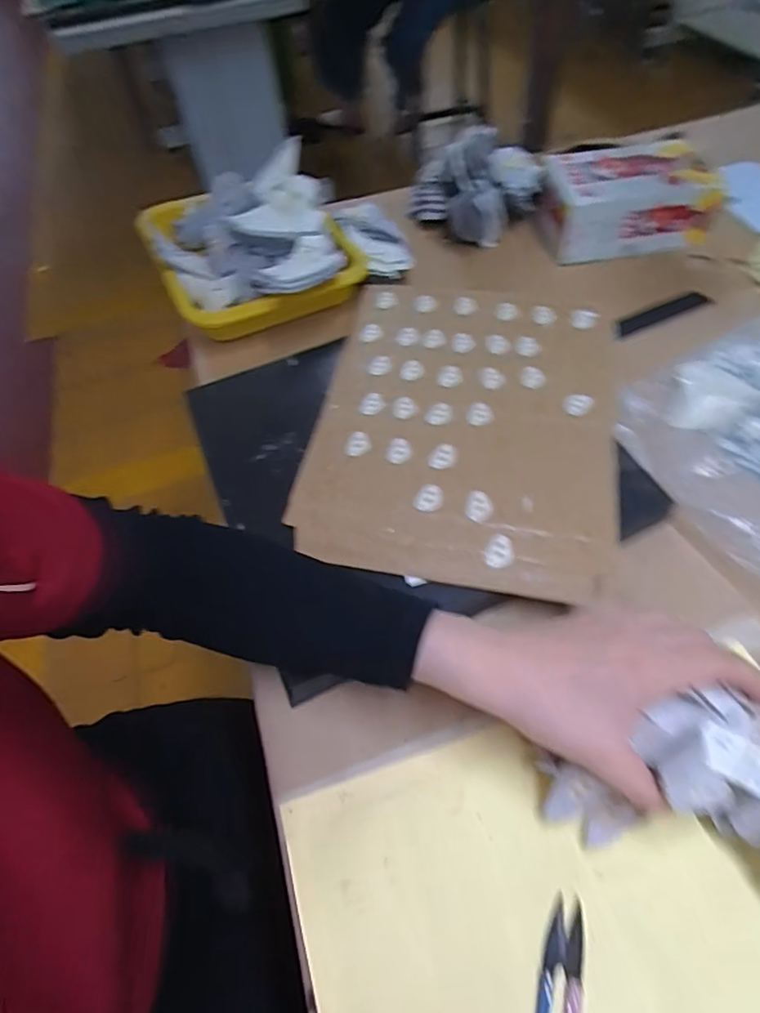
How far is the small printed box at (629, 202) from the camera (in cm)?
59.3
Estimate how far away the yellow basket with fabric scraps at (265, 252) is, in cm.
57.6
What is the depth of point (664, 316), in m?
0.544
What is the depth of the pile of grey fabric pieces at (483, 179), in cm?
63.7
